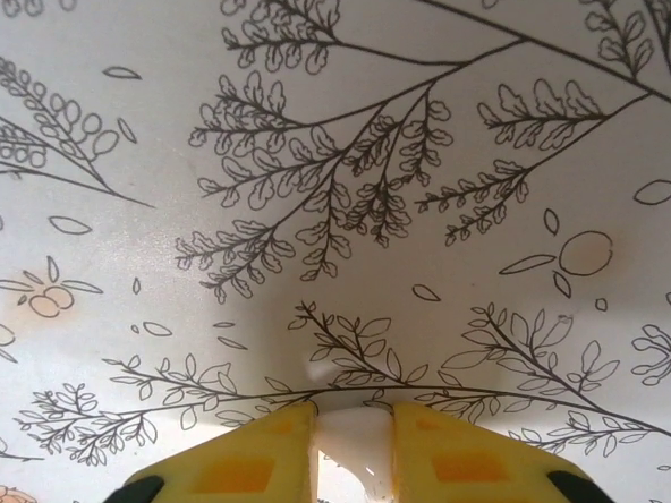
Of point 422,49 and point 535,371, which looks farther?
point 535,371

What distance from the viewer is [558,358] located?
84 millimetres

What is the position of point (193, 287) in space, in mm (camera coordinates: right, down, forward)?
(-25, 6, 79)

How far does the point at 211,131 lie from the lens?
66 mm

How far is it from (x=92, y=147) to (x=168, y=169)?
0.038ft

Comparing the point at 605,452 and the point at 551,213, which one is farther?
the point at 605,452

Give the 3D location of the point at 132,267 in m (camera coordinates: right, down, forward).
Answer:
(-0.035, 0.003, 0.078)

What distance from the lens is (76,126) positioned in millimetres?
66

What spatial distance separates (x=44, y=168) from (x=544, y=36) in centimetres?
7.6

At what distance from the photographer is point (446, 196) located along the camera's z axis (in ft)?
0.23

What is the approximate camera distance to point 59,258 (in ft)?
0.25

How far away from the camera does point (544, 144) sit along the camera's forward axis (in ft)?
0.21

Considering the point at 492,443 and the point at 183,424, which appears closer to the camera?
the point at 492,443

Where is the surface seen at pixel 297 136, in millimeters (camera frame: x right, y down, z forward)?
(-6, -17, 66)

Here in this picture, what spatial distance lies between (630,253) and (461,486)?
4.8cm

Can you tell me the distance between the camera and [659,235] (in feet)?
0.24

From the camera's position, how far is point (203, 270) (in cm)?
7.7

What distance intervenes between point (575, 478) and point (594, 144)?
0.05 metres

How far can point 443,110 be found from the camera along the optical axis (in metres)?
0.06

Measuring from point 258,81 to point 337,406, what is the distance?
6.4 centimetres
